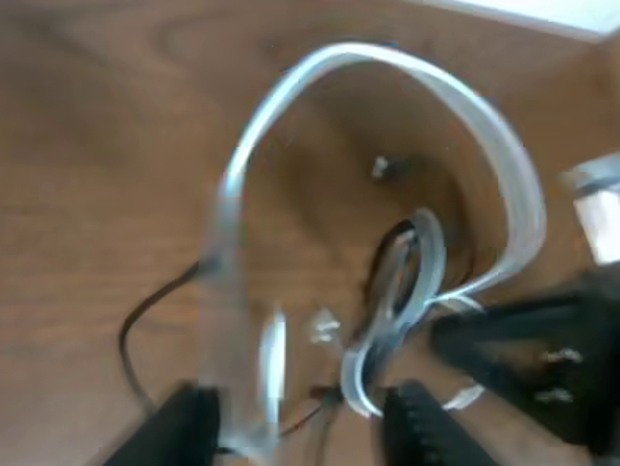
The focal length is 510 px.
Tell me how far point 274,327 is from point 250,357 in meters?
0.032

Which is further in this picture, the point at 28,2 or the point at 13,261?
the point at 28,2

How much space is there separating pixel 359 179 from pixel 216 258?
178mm

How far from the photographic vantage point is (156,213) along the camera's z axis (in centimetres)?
39.5

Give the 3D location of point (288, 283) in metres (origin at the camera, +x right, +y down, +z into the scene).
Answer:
(-0.019, 0.044, 0.440)

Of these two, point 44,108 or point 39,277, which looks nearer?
point 39,277

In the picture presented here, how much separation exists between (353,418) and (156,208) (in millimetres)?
245

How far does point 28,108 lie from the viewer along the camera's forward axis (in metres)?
0.364

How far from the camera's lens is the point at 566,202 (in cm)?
69.7

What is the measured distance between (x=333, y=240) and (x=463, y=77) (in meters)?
0.315

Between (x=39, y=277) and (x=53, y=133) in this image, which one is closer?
(x=39, y=277)

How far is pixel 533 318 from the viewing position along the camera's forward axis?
232 millimetres

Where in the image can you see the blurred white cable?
(486, 119)

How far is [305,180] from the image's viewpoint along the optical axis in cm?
47.7

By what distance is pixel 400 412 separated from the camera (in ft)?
0.289

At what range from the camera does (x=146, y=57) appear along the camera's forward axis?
422mm

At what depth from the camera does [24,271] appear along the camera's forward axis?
338 mm

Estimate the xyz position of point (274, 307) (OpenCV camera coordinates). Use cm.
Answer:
(-3.0, 6.2, 42.7)
